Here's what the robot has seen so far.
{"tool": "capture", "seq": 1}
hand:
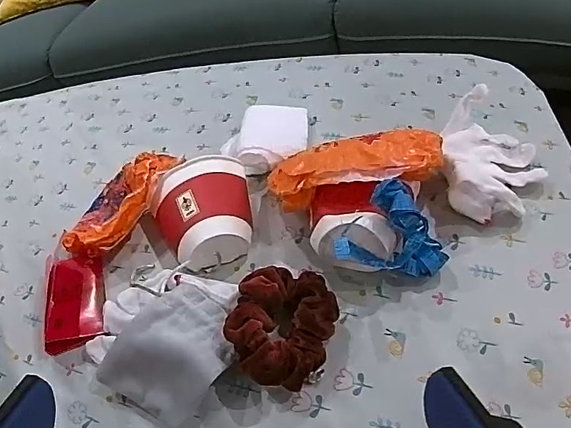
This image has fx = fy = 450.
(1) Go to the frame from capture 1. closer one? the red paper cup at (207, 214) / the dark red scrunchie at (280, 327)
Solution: The dark red scrunchie.
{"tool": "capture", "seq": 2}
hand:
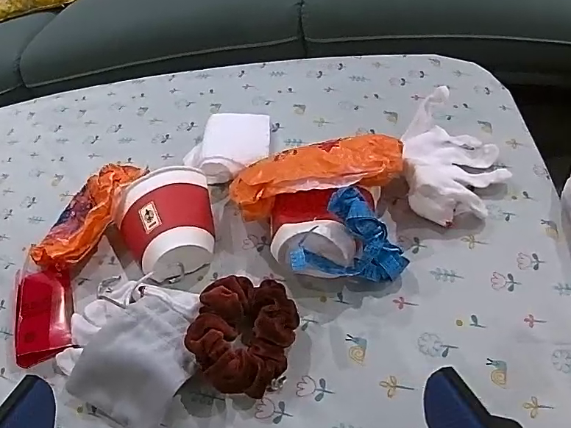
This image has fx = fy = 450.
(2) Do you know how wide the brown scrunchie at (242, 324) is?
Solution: 2.5 in.
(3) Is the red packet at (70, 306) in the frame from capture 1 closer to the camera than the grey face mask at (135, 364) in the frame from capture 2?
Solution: No.
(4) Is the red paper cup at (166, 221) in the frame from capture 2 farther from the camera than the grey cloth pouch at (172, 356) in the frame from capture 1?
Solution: Yes.
